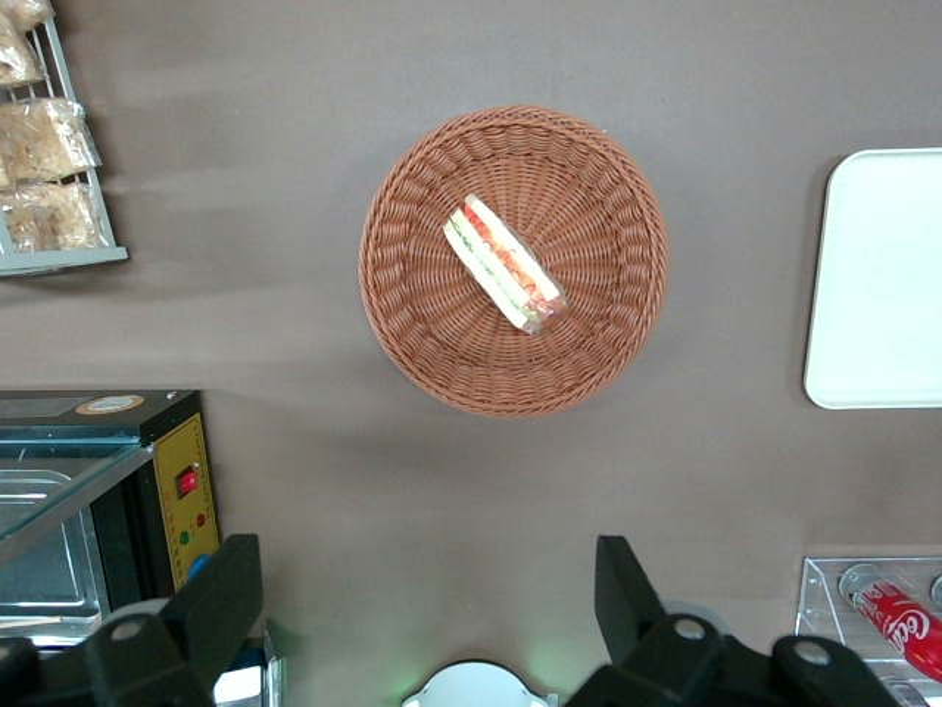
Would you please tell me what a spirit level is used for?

A spirit level is used to check whether a surface is perfectly horizontal or vertical.

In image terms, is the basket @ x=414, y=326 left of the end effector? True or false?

True

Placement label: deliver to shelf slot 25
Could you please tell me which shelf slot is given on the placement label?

Shelf slot 25

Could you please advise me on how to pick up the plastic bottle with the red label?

Grip it gently but firmly around its body, without squeezing hard enough to crush the plastic.

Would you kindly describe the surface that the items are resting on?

They are resting on a plain, smooth grey surface.

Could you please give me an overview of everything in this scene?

A round brown wicker basket holding a wrapped sandwich sits near the middle of a grey surface, with a white tray to its right. On the left are a rack of clear-wrapped bread-like items and a black appliance with a yellow control panel and its glass door open. Dark gripper parts show along the bottom edge, and a red-labelled bottle lies in a clear container at the lower right.

